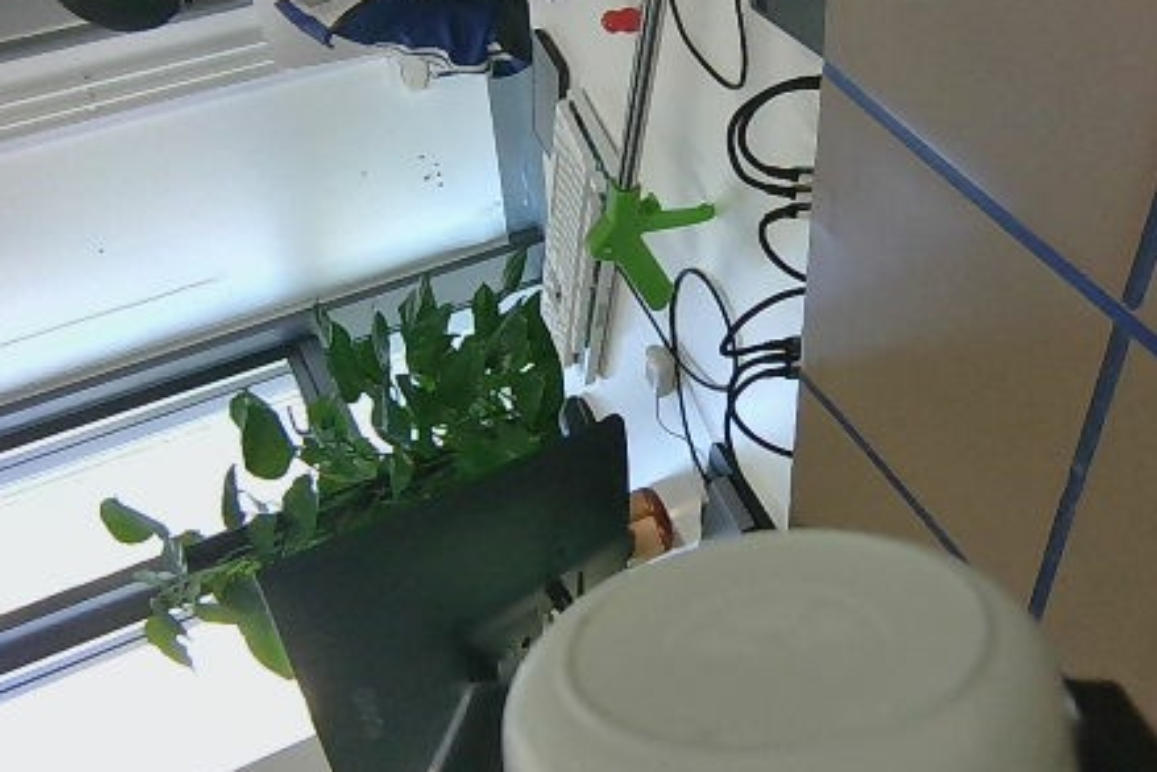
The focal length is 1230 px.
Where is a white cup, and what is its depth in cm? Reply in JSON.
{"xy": [776, 731], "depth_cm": 11.2}
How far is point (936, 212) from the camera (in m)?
0.63
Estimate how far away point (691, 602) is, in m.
0.14
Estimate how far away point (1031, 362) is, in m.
0.60
